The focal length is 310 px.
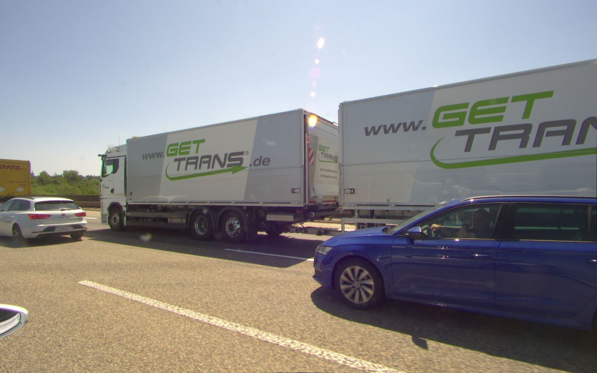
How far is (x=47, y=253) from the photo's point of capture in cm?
771

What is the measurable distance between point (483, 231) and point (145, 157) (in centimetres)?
1135

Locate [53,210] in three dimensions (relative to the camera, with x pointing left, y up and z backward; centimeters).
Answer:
(767, -56, -952)

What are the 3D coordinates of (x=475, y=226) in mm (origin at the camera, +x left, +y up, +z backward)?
(-2084, -389, -3595)

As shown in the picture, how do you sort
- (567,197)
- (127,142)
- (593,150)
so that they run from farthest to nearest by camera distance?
(127,142), (593,150), (567,197)

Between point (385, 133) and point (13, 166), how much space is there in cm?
2878

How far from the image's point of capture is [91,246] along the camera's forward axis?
8905 millimetres

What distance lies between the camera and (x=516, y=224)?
321 centimetres

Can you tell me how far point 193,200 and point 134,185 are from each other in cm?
350

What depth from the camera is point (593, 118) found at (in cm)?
509

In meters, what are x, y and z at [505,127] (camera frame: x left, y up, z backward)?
(-3.87, 1.17, -5.71)

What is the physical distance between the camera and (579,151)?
519 centimetres

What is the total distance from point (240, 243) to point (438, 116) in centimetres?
640

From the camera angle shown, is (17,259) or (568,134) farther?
(17,259)

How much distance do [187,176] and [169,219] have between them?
387 centimetres

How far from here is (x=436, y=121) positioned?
6.33 m

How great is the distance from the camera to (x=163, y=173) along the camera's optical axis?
36.1ft

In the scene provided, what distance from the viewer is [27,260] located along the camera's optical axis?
22.6ft

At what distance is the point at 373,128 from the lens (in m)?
7.02

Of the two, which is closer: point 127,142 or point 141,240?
point 141,240

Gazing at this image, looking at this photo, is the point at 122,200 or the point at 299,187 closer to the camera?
the point at 299,187

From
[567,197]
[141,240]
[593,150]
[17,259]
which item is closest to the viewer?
[567,197]

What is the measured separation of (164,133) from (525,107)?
10414mm
